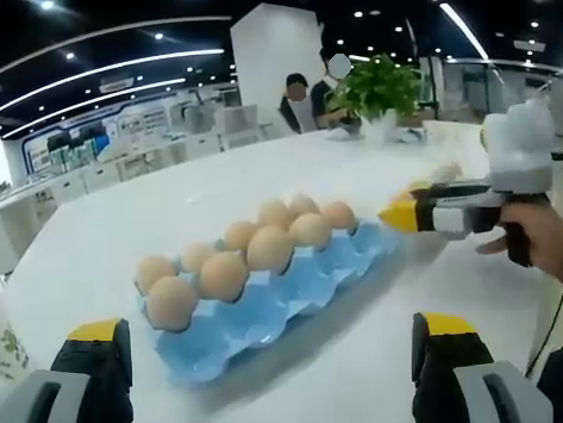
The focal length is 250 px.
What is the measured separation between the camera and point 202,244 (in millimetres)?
232

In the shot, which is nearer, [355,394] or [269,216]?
[355,394]

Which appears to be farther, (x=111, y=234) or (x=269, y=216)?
(x=111, y=234)

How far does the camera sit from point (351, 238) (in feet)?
0.828

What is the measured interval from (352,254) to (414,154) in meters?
0.593

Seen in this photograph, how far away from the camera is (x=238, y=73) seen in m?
3.852

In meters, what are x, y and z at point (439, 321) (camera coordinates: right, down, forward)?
(0.071, 0.049, 0.089)

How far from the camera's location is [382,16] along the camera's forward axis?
133.36 inches

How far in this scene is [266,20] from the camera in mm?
2884

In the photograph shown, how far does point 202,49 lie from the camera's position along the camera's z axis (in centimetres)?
432.2

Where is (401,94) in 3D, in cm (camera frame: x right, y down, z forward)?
(44.5, -41.8, 77.6)

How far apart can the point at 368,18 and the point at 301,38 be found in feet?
5.348

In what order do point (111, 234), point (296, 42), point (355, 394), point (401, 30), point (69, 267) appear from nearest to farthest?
point (355, 394), point (69, 267), point (111, 234), point (296, 42), point (401, 30)

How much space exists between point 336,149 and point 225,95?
5.228m

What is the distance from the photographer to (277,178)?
1.980ft

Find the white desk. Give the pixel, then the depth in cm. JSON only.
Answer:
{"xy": [352, 387], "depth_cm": 13.1}

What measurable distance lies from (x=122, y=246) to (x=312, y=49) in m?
4.100

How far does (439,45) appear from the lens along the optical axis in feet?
11.488
